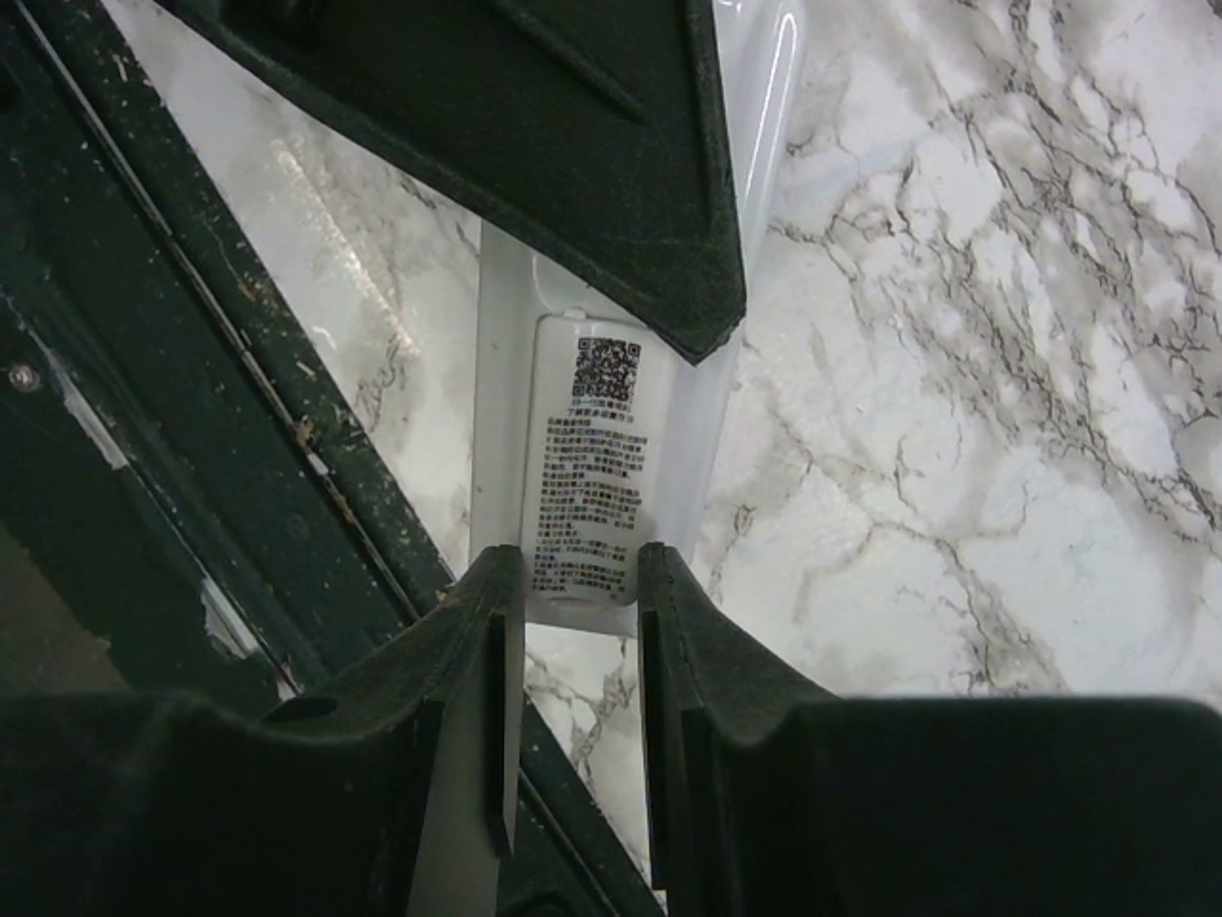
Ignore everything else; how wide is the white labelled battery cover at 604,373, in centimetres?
Somewhere near 2.4 centimetres.
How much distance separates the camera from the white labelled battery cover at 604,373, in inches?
Its depth is about 5.3 inches.
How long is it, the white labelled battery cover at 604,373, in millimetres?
Approximately 53 millimetres.
